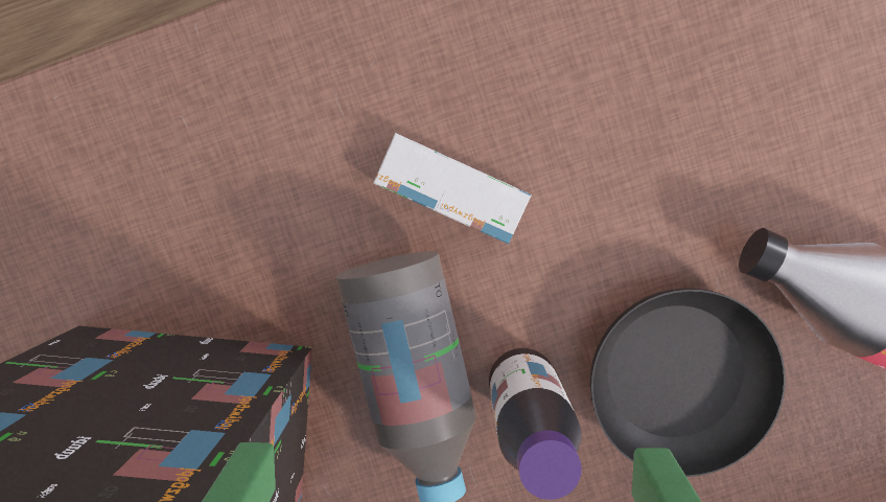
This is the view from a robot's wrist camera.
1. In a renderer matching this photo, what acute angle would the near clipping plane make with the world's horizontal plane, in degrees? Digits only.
8
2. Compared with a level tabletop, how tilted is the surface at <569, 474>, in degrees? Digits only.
0
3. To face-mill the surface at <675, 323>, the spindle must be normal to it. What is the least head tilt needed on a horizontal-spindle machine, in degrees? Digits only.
90
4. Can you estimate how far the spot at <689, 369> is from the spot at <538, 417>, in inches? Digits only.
6.1
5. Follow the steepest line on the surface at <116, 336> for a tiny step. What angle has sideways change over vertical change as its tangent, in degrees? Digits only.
0
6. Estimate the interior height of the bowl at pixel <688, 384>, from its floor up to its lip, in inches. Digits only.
1.1
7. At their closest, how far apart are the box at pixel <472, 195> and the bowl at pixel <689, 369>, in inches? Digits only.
3.2
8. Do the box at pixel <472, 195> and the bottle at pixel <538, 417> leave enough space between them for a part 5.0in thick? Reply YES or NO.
NO
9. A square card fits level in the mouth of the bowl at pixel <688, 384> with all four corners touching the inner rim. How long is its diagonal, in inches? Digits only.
4.6
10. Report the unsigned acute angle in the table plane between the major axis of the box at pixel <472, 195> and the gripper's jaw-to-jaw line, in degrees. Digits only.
24
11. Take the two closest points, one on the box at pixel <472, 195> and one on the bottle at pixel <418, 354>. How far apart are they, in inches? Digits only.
0.9
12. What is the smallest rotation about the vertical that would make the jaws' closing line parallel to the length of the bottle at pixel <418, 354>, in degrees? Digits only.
77
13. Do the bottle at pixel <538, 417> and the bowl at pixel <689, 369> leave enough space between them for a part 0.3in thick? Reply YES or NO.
YES
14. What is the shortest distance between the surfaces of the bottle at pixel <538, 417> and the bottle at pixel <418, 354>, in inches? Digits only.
0.4
